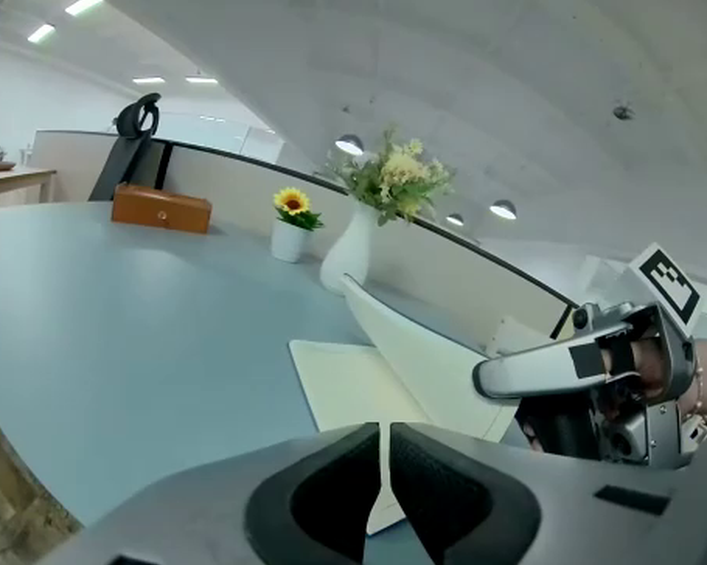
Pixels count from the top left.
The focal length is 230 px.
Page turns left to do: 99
Taking depth into account, what's the distance between the spot at pixel (x=392, y=93) and the white page at (x=344, y=379)? Use cm. Round it. Number only.
494
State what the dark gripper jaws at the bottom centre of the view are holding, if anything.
Nothing that can be clearly seen
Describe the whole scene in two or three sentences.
A blue-grey table holds an open notebook with cream pages, a white vase of flowers, a small potted sunflower and a brown box. A hand-operated gripper on the right is at the raised side of the notebook, while another gripper's dark jaws are at the bottom of the view. Behind the table are a low partition and a pale ceiling with lights.
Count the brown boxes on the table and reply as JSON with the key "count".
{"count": 1}
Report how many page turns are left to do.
99 page turns
How far is the white page at (x=344, y=379) from me, looking through this camera? Use cm. Round it. Number only.
23
Is the distance from the camera to the small sunflower pot at (x=288, y=232) smaller than the distance from the camera to the spot at pixel (x=269, y=183)? Return a boolean.
True
